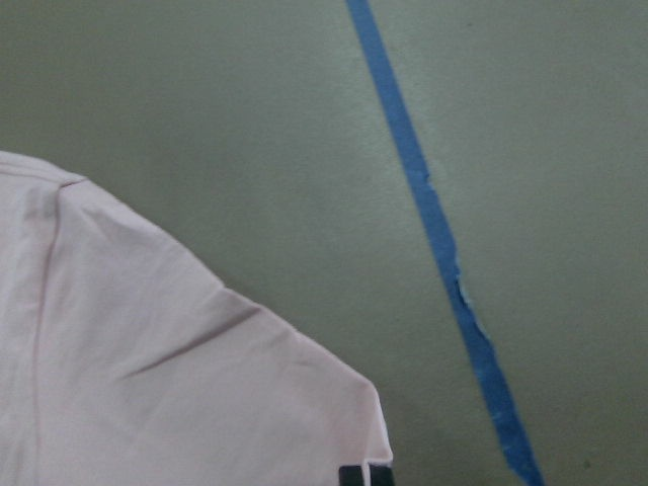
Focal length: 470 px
The range from the camera to the point at (477, 217) is 195 millimetres.
Depth comparison of the point at (72, 15) and the point at (556, 145): the farther is the point at (72, 15).
Measured from the camera, the closer of the point at (235, 285) and the point at (305, 22) is the point at (235, 285).
Along the camera's viewing axis, the point at (340, 144) is 213 millimetres out.
The depth of the point at (410, 255) is 194 millimetres.
